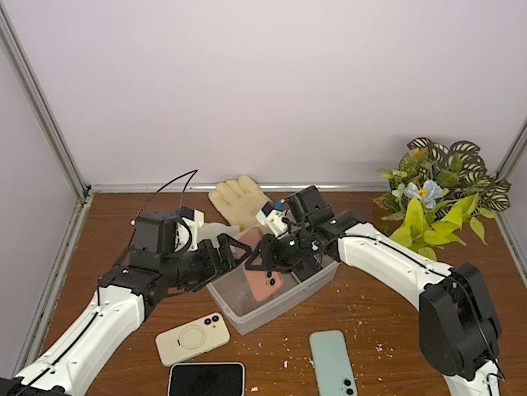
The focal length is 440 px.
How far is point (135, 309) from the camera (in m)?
0.583
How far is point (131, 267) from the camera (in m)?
0.672
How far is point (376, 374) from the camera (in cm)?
89.4
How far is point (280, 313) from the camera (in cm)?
97.7
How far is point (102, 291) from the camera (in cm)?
59.0
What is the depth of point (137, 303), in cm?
58.5
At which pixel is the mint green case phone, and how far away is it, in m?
(334, 366), 0.904 m
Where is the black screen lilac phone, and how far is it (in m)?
(188, 383), 0.891 m
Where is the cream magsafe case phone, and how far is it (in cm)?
(183, 344), 93.2 cm
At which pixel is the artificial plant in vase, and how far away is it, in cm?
(436, 193), 84.3 cm
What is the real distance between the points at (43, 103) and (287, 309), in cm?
75.0
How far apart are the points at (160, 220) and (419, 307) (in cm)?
38.9
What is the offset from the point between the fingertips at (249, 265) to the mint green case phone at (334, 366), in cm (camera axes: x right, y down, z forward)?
17.6, 20.7, -2.2
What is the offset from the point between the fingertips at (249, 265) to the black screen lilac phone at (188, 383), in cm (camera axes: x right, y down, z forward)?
-12.4, 23.8, -3.4
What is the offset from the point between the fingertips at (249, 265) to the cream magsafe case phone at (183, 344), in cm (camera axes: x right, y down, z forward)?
-14.3, 16.9, 0.6
